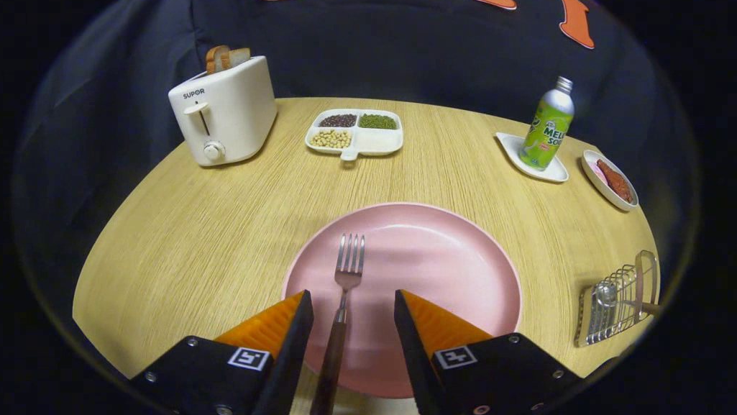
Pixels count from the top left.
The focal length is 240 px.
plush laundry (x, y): not in the image
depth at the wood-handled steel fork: 6.2 in
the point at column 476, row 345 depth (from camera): 2.8 in
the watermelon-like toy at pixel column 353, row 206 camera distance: no watermelon-like toy visible
